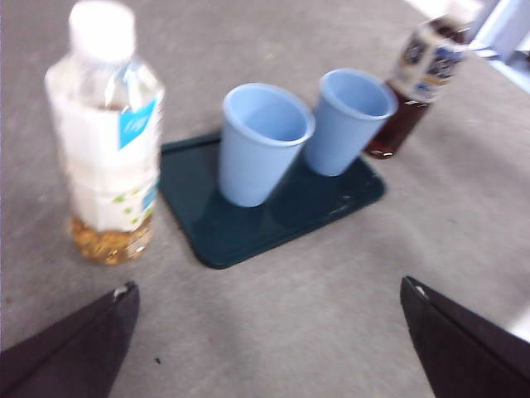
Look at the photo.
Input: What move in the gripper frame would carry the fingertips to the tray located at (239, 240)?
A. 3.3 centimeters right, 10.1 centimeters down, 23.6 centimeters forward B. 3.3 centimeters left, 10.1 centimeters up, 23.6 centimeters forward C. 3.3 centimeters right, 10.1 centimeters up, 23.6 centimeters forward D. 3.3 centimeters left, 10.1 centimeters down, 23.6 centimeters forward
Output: D. 3.3 centimeters left, 10.1 centimeters down, 23.6 centimeters forward
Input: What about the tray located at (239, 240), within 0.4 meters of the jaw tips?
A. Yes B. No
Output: A. Yes
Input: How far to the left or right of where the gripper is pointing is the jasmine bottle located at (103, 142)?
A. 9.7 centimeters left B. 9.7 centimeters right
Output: A. 9.7 centimeters left
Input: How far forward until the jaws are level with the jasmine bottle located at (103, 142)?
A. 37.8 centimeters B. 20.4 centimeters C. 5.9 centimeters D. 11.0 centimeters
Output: D. 11.0 centimeters
